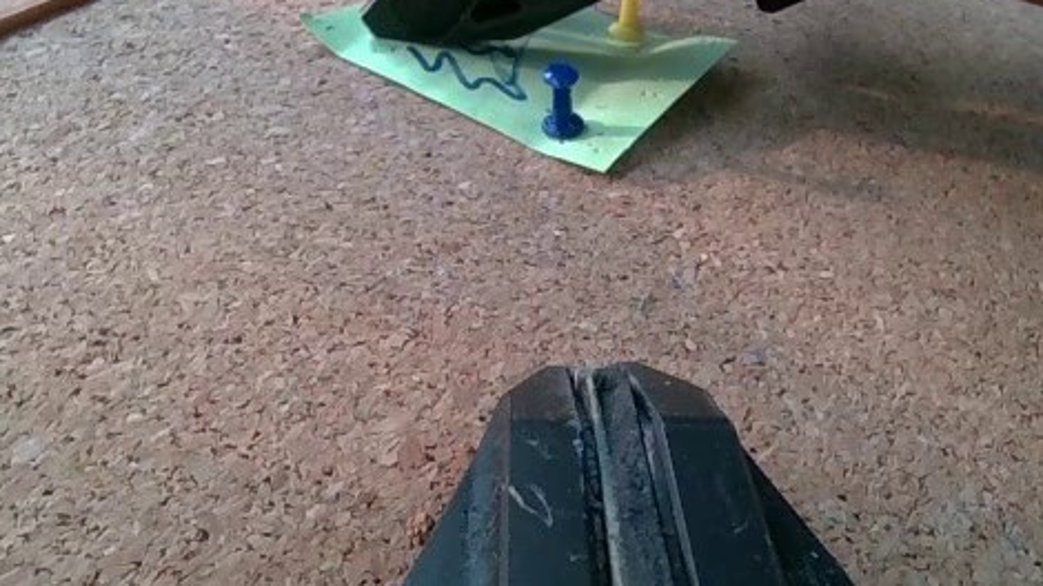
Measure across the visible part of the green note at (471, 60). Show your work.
Real size ≈ 7.9 cm
Endpoints: (306, 22), (669, 107)
Size in pixels = √((669 − 306)² + (107 − 22)²) = 373 px
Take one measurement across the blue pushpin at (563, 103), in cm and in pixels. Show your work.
Real size ≈ 1.3 cm
Endpoints: (563, 63), (563, 138)
Size in pixels = 138 − 63 = 75 px
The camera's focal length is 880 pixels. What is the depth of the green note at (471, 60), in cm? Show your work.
Depth = focal length × real size ÷ size in pixels = 880 × 7.9 ÷ 373 = 18.6 cm
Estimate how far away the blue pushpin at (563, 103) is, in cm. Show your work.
Depth = focal length × real size ÷ size in pixels = 880 × 1.3 ÷ 75 = 15.3 cm
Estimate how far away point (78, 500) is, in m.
0.102
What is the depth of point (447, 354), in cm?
12.2
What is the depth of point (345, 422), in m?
0.112
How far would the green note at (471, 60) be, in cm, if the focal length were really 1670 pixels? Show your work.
Depth = focal length × real size ÷ size in pixels = 1670 × 7.9 ÷ 373 = 35.4 cm
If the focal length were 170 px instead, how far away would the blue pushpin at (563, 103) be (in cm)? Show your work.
Depth = focal length × real size ÷ size in pixels = 170 × 1.3 ÷ 75 = 2.9 cm
